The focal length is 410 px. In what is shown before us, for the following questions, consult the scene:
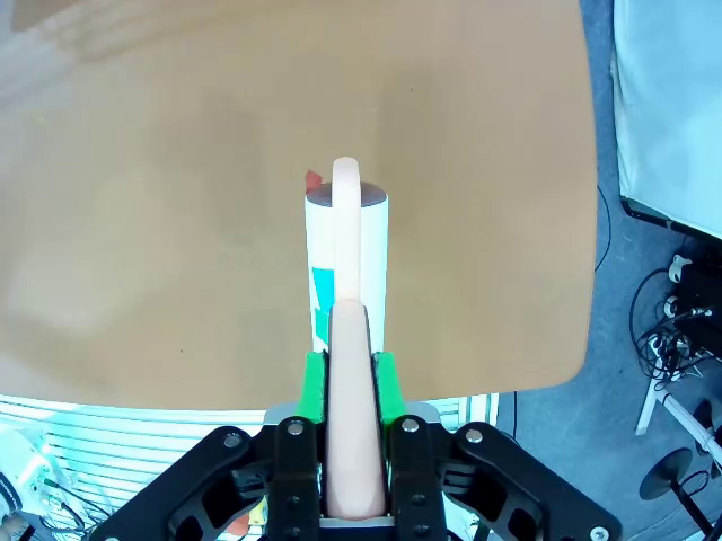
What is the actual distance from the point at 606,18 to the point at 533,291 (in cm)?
108.5

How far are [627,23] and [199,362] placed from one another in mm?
1290

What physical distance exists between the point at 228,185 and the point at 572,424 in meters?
1.429

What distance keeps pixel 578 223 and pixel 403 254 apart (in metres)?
0.193

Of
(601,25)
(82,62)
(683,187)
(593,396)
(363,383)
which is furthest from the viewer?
(593,396)

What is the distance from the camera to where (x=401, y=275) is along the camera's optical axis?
0.403 meters

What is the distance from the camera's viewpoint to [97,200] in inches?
15.09

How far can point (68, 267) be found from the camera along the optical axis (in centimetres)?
40.6

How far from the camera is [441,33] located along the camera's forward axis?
1.102ft

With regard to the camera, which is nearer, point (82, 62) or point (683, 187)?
point (82, 62)

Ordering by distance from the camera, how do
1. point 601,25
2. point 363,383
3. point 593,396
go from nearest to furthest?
1. point 363,383
2. point 601,25
3. point 593,396

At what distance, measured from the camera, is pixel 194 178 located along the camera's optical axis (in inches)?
14.87

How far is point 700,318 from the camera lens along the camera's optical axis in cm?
99.8

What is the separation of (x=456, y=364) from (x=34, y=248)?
0.537 metres

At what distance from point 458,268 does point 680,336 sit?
126.7 centimetres

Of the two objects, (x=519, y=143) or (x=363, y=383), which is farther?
(x=519, y=143)

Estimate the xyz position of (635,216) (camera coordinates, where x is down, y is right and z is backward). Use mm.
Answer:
(-187, 824, -1023)

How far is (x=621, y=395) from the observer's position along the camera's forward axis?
1260 mm

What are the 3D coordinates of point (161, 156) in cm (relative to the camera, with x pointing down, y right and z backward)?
(-12.6, -20.4, -37.1)

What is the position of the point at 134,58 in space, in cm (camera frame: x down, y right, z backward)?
(-23.4, -24.0, -34.0)

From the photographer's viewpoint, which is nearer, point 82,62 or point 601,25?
point 82,62

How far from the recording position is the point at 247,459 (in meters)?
0.104

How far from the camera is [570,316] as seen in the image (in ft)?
1.376
